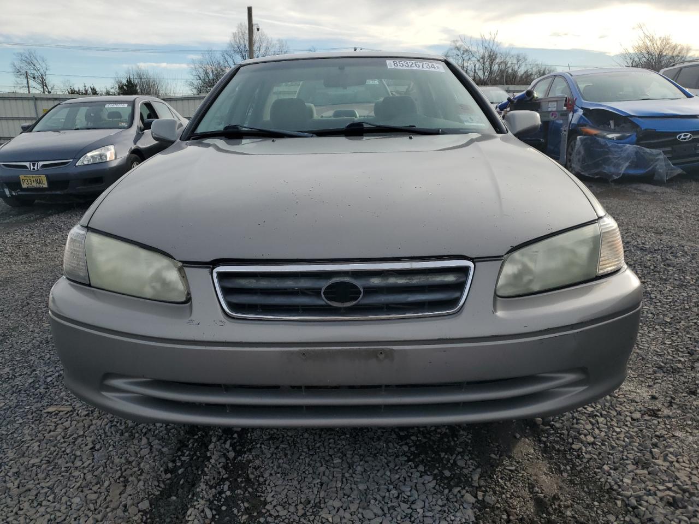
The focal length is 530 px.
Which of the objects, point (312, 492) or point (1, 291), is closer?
point (312, 492)

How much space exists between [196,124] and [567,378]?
85.2 inches

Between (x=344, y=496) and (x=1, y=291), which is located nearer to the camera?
(x=344, y=496)

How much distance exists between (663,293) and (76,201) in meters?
6.47

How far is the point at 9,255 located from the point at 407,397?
4.77m

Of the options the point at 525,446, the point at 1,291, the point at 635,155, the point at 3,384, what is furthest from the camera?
the point at 635,155

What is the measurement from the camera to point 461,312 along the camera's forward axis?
4.98 feet

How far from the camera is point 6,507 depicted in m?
1.68

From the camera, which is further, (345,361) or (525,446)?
(525,446)

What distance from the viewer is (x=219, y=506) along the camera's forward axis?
165 cm

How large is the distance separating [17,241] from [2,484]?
4.36 m

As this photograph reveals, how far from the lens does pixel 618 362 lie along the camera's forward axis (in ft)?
5.46

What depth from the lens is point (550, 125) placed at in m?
7.97

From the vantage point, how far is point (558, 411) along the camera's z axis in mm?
1597

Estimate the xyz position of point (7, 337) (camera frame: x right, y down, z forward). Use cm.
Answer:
(-195, 43, 303)

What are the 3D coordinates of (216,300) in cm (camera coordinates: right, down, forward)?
(-39, 11, 155)

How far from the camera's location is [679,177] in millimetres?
7254

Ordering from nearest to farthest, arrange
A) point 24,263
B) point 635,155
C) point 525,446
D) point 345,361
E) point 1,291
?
point 345,361 → point 525,446 → point 1,291 → point 24,263 → point 635,155

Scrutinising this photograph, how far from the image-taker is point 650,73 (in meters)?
7.90

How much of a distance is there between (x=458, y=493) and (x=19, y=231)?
5.84 metres

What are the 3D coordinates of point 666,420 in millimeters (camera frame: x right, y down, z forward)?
(1217, 607, 2043)

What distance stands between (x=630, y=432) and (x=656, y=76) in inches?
301

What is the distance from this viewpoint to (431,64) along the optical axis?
3.05 meters
